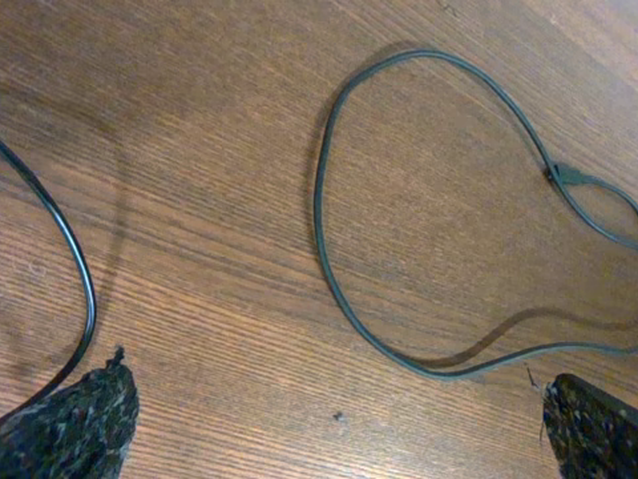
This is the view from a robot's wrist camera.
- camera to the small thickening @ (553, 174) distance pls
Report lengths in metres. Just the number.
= 0.290
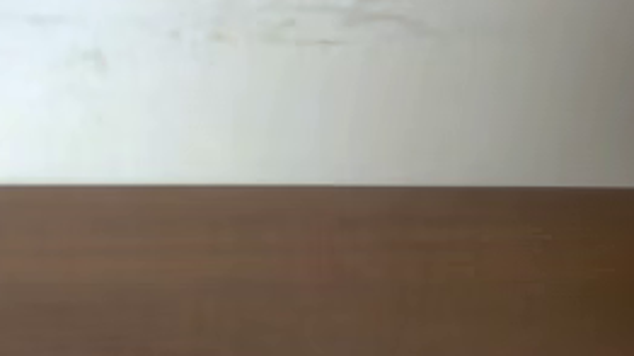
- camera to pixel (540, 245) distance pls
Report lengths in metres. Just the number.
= 0.562
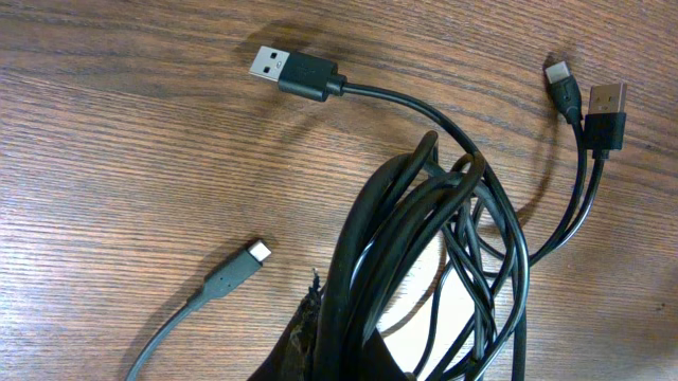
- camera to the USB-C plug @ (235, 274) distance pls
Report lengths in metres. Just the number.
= 0.150
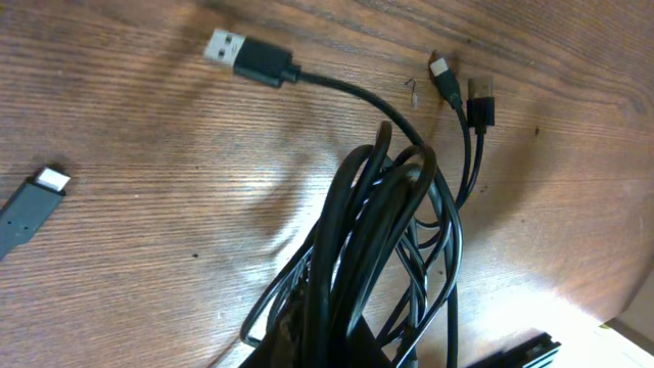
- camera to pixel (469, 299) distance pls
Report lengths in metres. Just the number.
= 0.316
